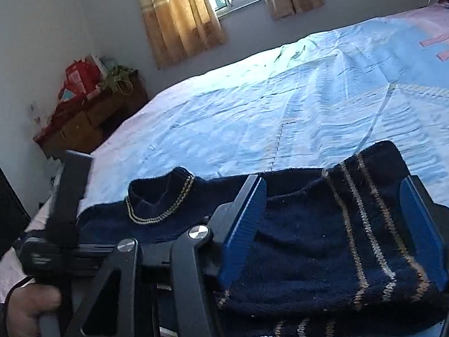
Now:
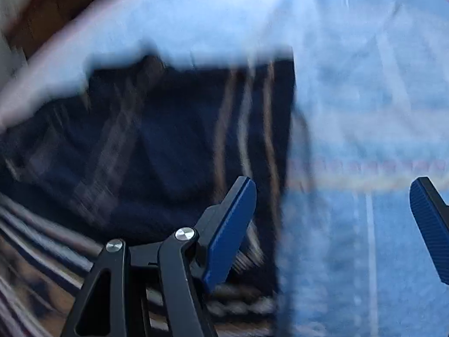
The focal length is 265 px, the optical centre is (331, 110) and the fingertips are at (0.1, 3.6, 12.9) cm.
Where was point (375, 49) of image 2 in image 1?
[373, 140]
